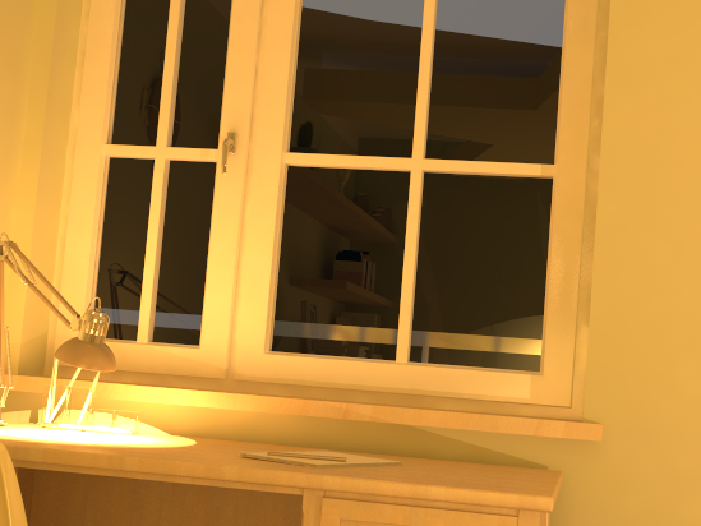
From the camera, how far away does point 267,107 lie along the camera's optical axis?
3117 millimetres

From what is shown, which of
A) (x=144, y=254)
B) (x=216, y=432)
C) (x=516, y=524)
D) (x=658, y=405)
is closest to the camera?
(x=516, y=524)

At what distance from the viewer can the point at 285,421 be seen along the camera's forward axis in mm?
2881

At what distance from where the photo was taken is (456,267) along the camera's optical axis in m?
2.99

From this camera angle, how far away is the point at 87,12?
3286 mm

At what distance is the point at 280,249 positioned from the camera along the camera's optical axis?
10.2ft

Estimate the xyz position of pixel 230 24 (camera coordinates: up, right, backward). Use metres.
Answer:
(0.66, -0.33, -3.17)

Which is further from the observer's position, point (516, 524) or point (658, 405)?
point (658, 405)

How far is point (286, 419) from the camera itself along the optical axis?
9.45 feet

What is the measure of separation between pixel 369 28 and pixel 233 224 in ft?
2.14

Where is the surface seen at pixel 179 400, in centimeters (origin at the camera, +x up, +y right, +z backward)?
(-35, -43, -289)

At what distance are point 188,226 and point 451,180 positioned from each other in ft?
2.43

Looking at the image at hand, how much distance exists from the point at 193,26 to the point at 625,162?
128cm

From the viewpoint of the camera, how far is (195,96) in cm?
320

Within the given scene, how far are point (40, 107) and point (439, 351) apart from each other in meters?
1.27

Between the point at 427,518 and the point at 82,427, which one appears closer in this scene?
the point at 427,518

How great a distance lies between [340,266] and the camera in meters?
3.05

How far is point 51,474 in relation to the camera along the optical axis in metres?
2.92

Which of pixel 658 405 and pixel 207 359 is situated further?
pixel 207 359

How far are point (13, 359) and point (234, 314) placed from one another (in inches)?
23.3

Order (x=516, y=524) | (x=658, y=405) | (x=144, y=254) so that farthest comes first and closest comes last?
1. (x=144, y=254)
2. (x=658, y=405)
3. (x=516, y=524)

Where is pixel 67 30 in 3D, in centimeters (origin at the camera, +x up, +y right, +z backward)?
(65, -79, -321)

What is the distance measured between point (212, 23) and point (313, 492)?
5.12 ft
